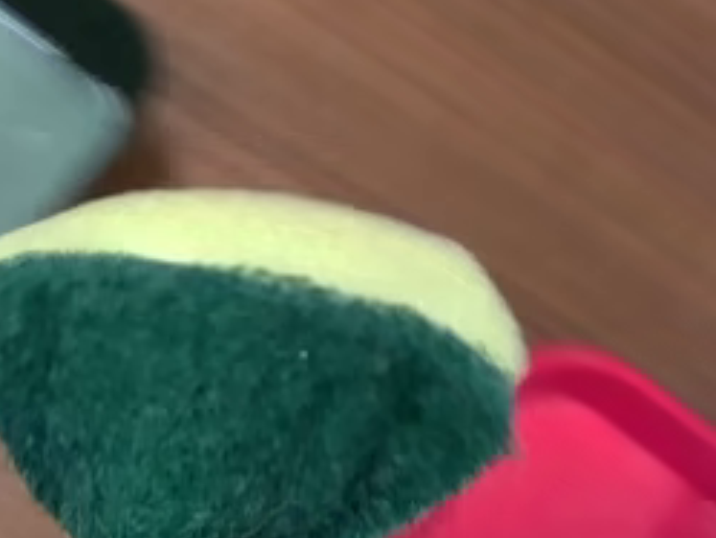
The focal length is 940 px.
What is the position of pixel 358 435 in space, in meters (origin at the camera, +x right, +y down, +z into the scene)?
(0.000, 0.015, 0.087)

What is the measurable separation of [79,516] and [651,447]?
0.31 meters

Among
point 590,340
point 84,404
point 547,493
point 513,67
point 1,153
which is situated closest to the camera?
point 84,404

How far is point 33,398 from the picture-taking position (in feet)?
0.26

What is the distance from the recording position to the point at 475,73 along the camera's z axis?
39.4 centimetres

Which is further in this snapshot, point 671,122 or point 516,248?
point 671,122

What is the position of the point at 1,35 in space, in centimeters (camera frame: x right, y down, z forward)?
(-12.5, -8.3, 31.4)

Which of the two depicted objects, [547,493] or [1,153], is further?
[547,493]

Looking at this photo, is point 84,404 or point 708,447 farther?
point 708,447

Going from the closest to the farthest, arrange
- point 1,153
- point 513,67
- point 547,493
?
point 1,153 → point 547,493 → point 513,67

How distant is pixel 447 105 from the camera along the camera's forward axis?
0.38m

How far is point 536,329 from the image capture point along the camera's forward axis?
361mm

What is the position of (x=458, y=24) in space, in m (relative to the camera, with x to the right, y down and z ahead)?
(0.039, -0.100, 0.400)

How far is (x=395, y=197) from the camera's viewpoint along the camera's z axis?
1.178ft

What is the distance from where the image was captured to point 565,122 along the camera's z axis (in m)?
0.40

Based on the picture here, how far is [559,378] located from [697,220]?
11.0cm

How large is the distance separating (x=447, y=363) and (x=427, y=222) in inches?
10.82

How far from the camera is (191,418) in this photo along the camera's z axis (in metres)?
0.08

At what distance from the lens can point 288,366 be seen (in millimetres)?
84

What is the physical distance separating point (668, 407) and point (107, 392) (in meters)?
0.30

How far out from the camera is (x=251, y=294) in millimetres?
82

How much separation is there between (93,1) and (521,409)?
0.661 ft

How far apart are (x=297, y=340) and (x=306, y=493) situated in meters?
0.01
